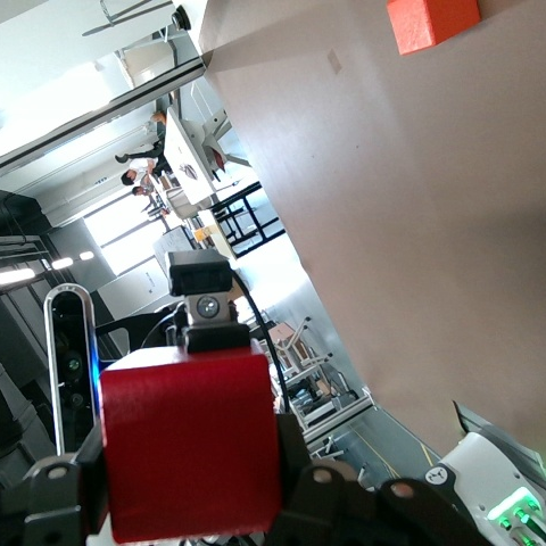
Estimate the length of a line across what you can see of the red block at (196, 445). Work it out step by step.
Actual size ≈ 5.1 cm
Edge pixels: (105, 455), (277, 438)
Size in pixels = √((277 − 105)² + (455 − 438)²) = 173 px
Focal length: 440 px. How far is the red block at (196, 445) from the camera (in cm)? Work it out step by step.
Distance = focal length × actual size ÷ size in pixels = 440 × 5.1 ÷ 173 = 13.0 cm
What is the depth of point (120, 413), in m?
0.13
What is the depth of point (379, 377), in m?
1.21
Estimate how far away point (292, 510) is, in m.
0.10
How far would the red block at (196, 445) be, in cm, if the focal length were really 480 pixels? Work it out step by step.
Distance = focal length × actual size ÷ size in pixels = 480 × 5.1 ÷ 173 = 14.2 cm
